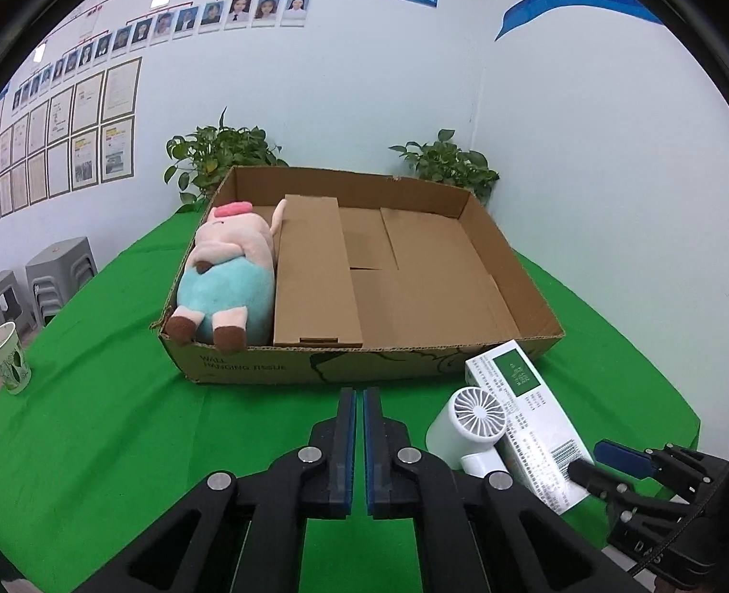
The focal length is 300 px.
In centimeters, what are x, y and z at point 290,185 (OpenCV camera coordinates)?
(-12.3, -18.7, 45.7)

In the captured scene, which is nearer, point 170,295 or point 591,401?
point 170,295

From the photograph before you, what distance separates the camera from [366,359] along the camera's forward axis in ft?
0.852

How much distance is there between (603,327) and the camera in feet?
1.668

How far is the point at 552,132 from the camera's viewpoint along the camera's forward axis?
2.317 feet

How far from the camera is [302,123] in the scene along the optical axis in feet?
3.477

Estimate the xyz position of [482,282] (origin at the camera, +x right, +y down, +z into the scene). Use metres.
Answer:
(0.188, -0.024, 0.441)

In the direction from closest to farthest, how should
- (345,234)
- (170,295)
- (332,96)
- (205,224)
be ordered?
1. (170,295)
2. (205,224)
3. (345,234)
4. (332,96)

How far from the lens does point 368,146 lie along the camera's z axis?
3.820ft

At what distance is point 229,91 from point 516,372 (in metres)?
1.350

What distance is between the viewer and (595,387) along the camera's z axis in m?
0.326

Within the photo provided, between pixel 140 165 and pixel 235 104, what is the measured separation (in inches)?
21.16

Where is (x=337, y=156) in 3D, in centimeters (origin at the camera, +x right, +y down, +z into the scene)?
(-11.6, -61.4, 116.9)

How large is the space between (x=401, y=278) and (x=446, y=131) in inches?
42.84

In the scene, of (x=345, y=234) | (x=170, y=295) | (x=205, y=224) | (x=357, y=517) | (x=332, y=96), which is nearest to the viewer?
(x=357, y=517)

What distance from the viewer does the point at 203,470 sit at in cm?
17.6

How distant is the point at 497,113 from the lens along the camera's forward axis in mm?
965

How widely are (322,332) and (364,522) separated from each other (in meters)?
0.163

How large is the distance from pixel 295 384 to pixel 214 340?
0.104 meters

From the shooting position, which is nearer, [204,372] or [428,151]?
[204,372]

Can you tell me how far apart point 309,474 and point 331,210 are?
1.187 ft

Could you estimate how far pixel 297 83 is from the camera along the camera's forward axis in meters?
0.957

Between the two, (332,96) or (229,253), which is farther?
(332,96)
